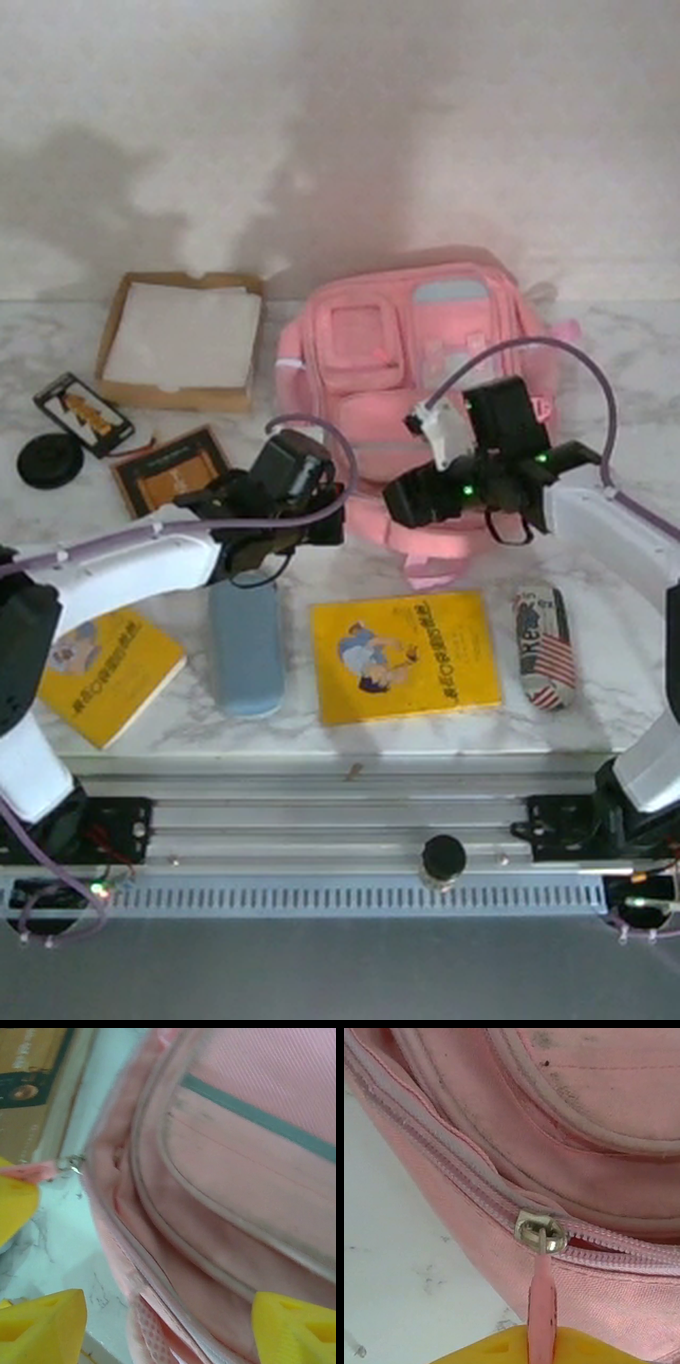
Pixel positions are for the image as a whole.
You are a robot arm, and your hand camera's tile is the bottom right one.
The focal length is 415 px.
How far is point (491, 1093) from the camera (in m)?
0.131
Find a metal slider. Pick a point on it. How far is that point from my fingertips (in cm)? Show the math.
Where the fingertips would meet: pixel (542, 1352), depth ≈ 9.5 cm
Metal slider: pixel (542, 1232), depth ≈ 9.6 cm
Forward = object depth − fingertip depth = 9.6 − 9.5 = 0.1 cm
Right of the fingertips ≈ 0.0 cm
Down from the fingertips ≈ -2.8 cm
Distance = √(forward² + right² + down²) = √(0.1² + 0.0² + (-2.8)²) = 2.8 cm
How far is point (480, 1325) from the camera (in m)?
0.181
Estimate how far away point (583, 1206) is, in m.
0.133
